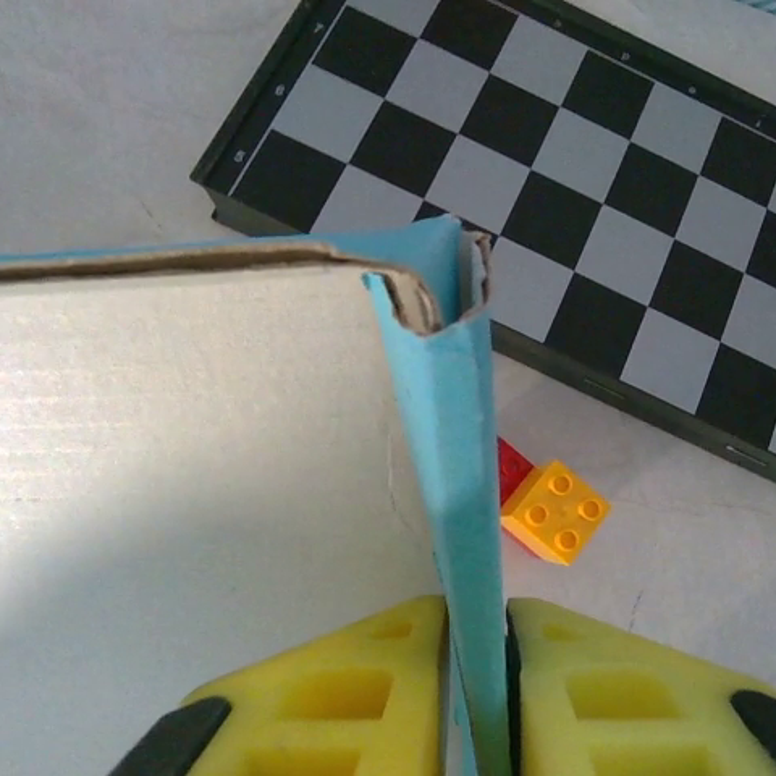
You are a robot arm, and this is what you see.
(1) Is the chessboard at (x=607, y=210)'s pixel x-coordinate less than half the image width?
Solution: no
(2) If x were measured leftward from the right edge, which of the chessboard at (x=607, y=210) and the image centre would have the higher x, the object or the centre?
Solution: the centre
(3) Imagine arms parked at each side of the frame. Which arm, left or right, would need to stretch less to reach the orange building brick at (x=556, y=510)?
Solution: right
